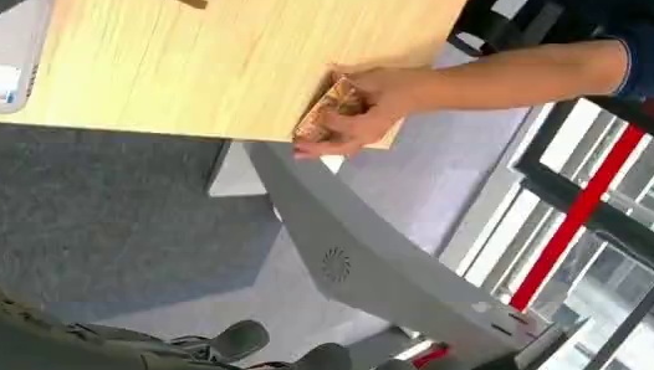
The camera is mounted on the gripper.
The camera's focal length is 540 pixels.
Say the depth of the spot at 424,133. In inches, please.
95.7 inches
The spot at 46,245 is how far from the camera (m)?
1.445 metres
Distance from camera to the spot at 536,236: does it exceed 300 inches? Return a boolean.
false
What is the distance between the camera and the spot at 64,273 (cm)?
154.7 centimetres
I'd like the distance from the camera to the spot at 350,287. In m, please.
1.398 metres
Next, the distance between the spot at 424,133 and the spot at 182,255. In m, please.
1.199 metres
